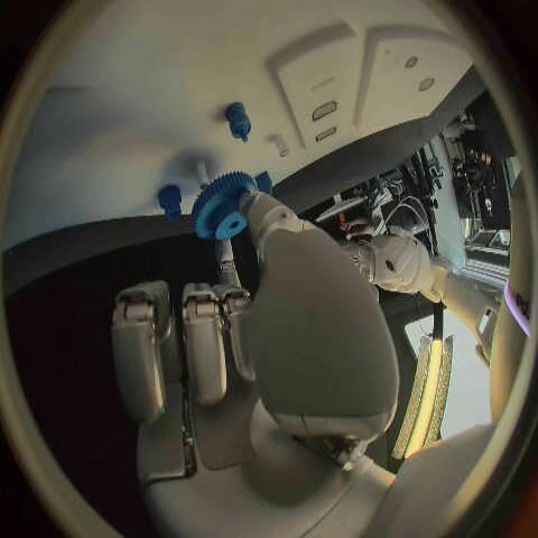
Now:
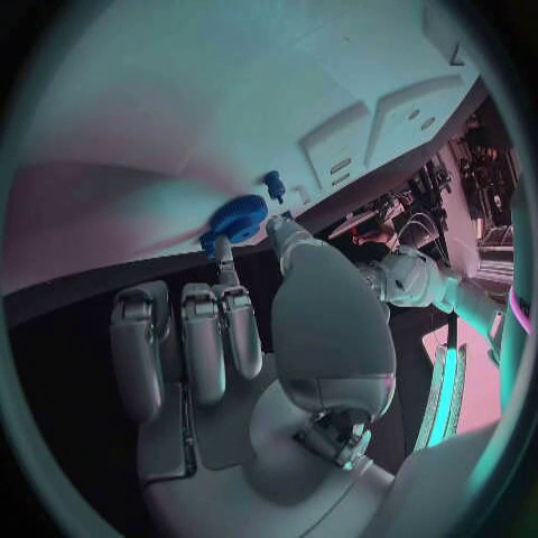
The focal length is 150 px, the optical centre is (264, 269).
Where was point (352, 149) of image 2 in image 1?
[338, 88]
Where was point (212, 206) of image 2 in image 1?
[167, 150]
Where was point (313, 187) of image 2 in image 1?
[292, 137]
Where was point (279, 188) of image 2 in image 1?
[243, 122]
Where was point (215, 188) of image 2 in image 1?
[163, 122]
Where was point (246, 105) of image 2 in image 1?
out of view
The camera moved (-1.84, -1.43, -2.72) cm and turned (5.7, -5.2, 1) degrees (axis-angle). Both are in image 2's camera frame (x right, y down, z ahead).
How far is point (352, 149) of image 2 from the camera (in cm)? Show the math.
Same point in image 1: (338, 88)
Lens distortion: too large to triangulate
Estimated depth ~ 10.4 cm
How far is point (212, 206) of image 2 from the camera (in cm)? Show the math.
Same point in image 1: (167, 150)
Lens distortion: too large to triangulate
Estimated depth ~ 11.4 cm
